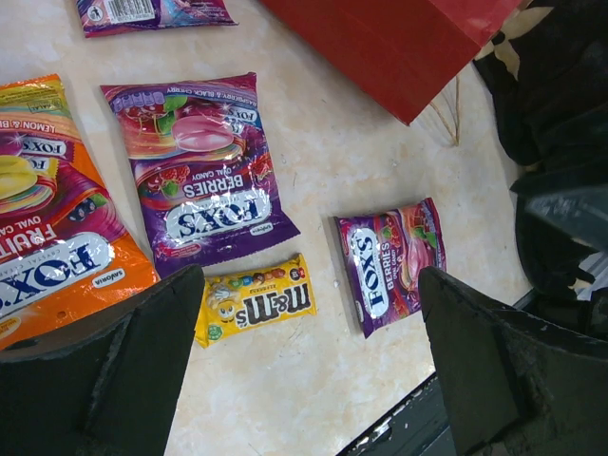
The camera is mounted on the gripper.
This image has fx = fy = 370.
The camera is separated from the spot at pixel (409, 85) by 33.0 cm.
The distance from the camera to the orange packet at (57, 237) is 26.3 cm.
The Euclidean distance from the orange packet at (57, 237) to the spot at pixel (409, 85) measures 30.9 cm.
The distance between the lens and the spot at pixel (447, 112) is 52.8 cm.
Depth comparison of the spot at pixel (553, 352) and the spot at pixel (327, 115): the farther is the spot at pixel (327, 115).
The range from the camera to the spot at pixel (549, 155) is 55.2 cm.
